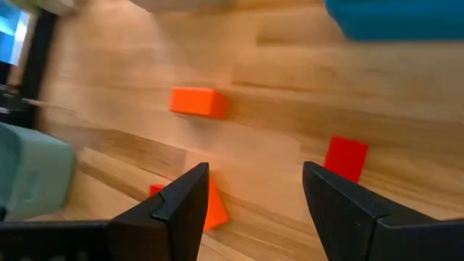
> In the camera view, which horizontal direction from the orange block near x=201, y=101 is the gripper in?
right
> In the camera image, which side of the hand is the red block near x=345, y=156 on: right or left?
right
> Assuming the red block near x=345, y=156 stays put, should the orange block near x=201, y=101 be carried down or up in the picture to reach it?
down
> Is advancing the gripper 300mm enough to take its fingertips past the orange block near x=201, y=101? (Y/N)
Y
